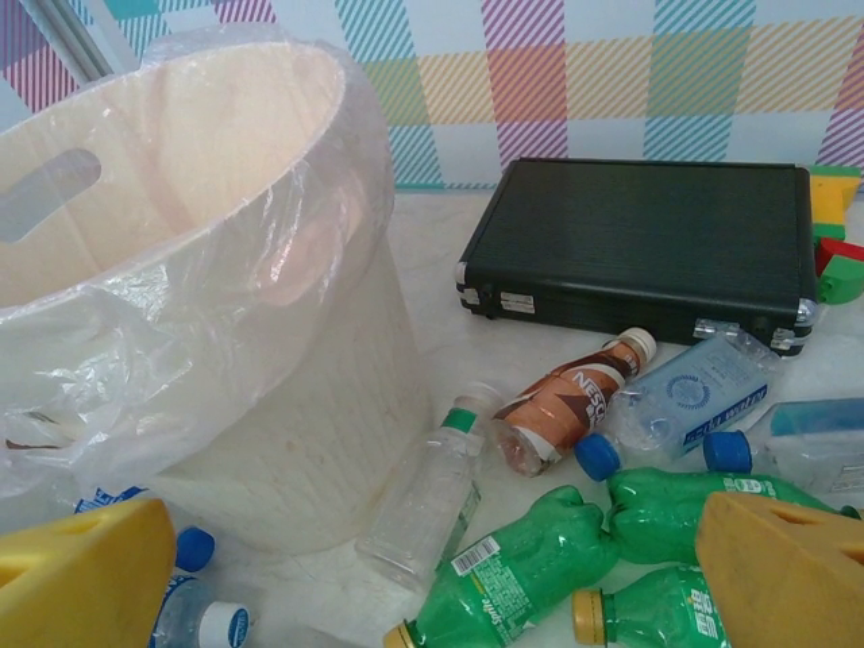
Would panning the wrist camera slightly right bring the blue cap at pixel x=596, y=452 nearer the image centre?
yes
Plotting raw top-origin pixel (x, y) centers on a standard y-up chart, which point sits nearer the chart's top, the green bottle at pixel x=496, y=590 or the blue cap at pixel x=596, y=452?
the green bottle
